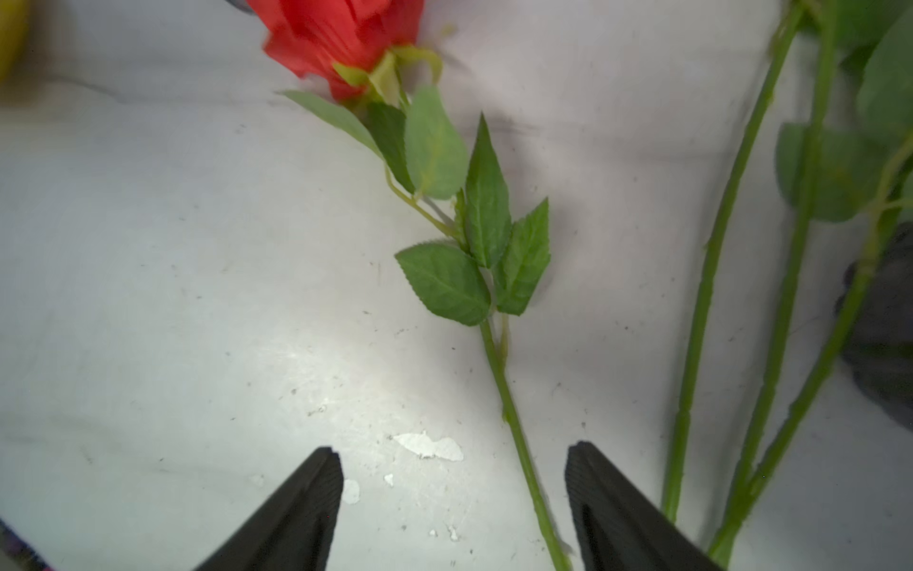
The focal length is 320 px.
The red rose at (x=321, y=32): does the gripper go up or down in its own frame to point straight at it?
up
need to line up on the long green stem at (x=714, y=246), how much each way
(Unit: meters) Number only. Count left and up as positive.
-0.126, 0.032
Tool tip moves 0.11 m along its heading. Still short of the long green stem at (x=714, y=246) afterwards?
No.
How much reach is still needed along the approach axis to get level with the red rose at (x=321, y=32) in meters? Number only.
0.089
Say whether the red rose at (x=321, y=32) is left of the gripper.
Yes.
